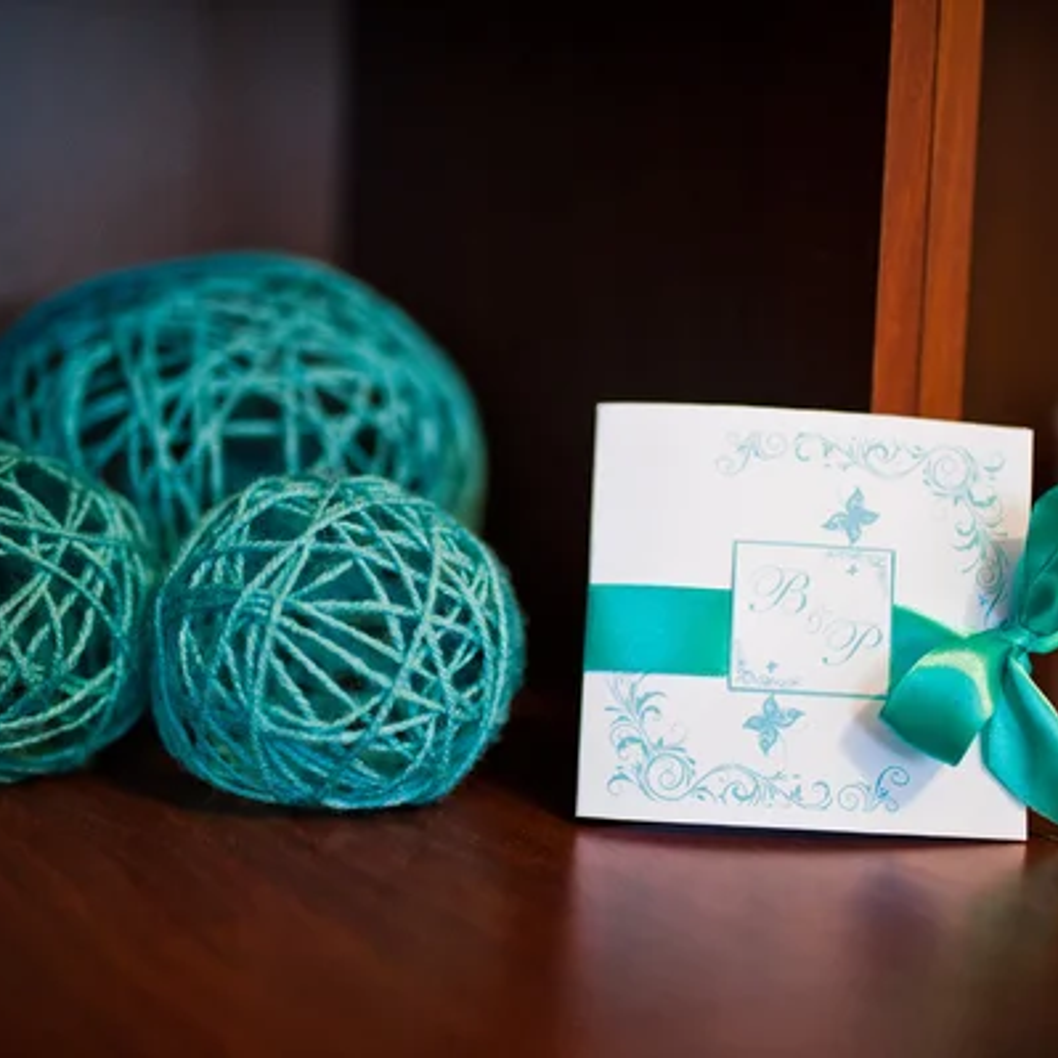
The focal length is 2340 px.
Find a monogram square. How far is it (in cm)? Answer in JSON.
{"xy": [812, 619], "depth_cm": 66.0}
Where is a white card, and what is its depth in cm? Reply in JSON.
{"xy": [786, 616], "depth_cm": 66.0}
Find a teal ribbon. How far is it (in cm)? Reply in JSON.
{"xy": [934, 650], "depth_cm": 65.2}
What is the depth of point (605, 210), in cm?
84.5
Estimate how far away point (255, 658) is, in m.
0.631
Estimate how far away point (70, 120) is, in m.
0.889
